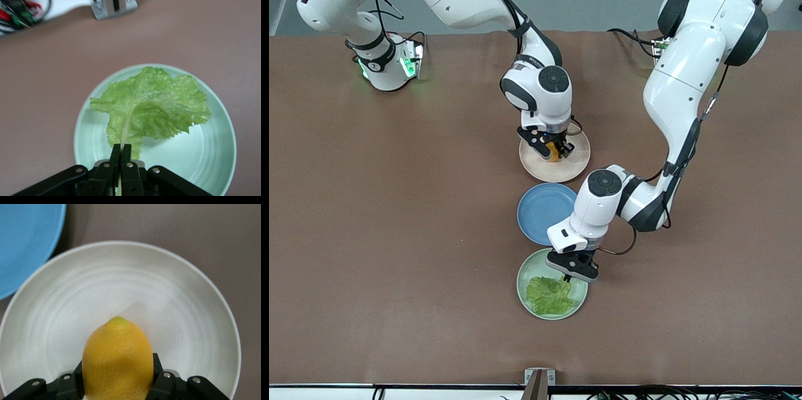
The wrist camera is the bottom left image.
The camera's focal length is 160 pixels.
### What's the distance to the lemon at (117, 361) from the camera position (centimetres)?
11.1 cm.

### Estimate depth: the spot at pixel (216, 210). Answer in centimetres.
15.3 cm.

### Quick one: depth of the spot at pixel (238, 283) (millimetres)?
161 mm.

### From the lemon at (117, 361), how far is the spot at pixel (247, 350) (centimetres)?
15.3 cm.

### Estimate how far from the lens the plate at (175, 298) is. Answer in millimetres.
158 mm.

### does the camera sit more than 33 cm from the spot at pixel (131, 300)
No.

